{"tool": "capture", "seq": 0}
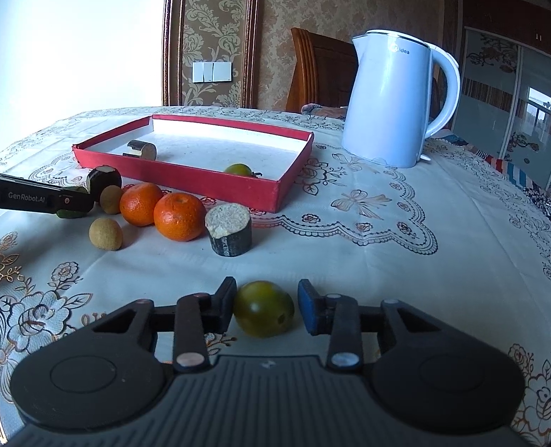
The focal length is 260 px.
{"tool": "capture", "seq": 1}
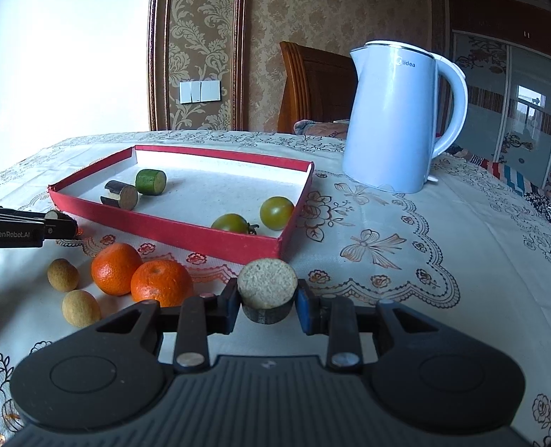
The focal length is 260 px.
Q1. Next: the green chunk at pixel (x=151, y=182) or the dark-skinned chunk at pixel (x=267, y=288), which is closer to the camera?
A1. the dark-skinned chunk

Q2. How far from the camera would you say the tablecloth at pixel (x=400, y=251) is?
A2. about 24.5 cm

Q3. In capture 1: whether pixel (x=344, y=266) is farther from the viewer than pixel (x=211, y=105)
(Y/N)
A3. N

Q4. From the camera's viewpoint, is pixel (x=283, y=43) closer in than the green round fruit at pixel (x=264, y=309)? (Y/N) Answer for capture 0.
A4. N

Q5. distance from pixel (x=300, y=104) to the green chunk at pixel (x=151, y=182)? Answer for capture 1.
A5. about 104.5 cm

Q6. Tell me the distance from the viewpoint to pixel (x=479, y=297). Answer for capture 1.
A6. about 18.6 cm

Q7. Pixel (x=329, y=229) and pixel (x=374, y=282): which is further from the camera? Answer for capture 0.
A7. pixel (x=329, y=229)

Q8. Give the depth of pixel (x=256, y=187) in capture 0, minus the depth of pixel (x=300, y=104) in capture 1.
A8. -92.3 cm

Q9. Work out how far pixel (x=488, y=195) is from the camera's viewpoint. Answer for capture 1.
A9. about 41.2 cm

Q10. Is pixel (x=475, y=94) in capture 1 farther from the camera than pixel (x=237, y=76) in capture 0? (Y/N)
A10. Y

